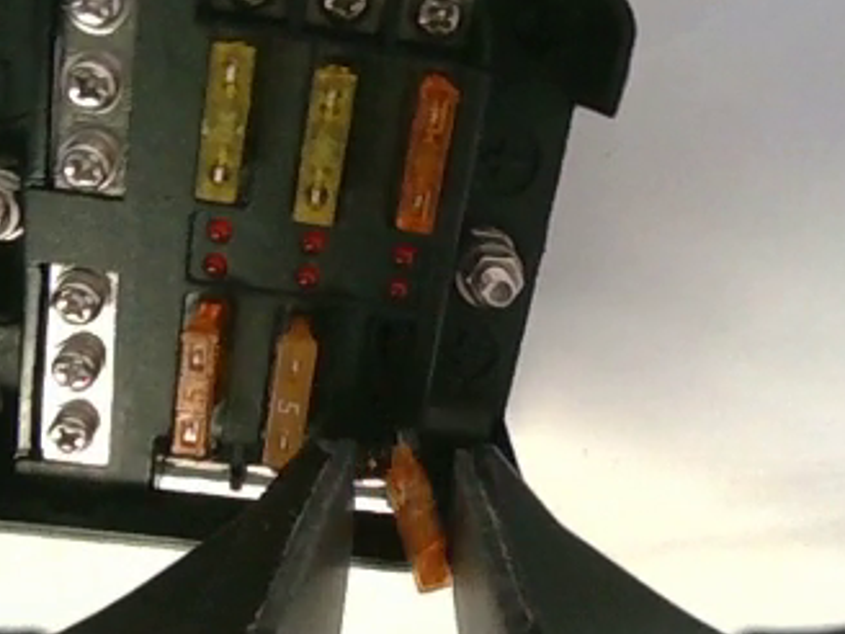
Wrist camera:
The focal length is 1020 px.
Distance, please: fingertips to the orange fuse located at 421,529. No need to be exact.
roughly 1 cm

